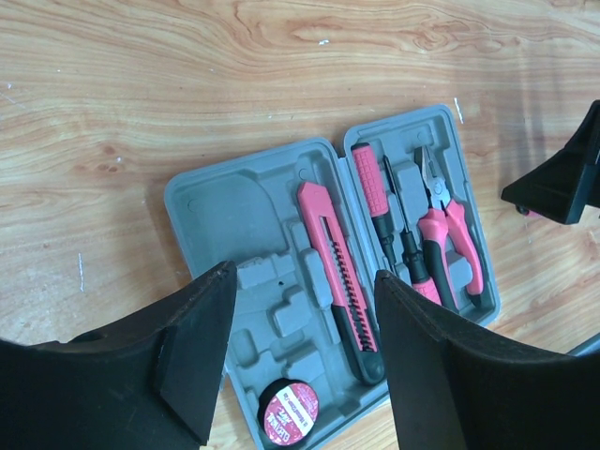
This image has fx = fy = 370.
the moulded plastic tool case located at 234,210 left-right relation to gripper - Left.
the moulded plastic tool case located at 234,210 offset from the fingertips along pointing direction - 0.083 m.
